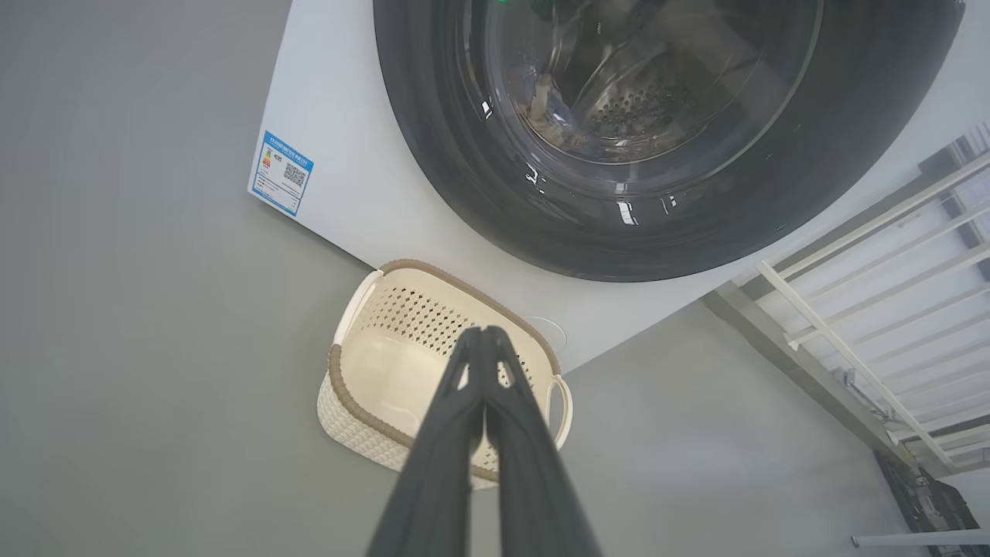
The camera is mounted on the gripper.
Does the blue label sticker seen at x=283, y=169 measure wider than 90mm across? No.
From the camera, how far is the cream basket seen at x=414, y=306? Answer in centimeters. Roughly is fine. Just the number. 50
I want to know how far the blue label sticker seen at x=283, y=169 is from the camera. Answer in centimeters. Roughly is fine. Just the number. 46
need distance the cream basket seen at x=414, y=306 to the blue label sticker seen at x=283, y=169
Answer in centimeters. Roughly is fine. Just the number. 24
